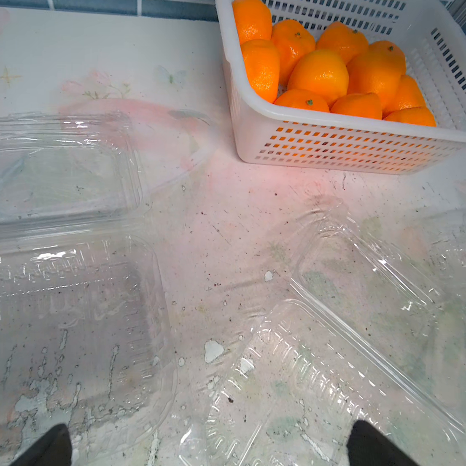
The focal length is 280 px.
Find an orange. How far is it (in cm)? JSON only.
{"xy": [319, 75], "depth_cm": 33.4}
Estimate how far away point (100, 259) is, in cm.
27.8
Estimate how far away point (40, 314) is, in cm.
25.0
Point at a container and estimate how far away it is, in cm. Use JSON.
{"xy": [9, 262], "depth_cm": 25.9}
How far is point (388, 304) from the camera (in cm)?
33.6
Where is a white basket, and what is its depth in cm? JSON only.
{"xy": [291, 137], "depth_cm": 29.9}
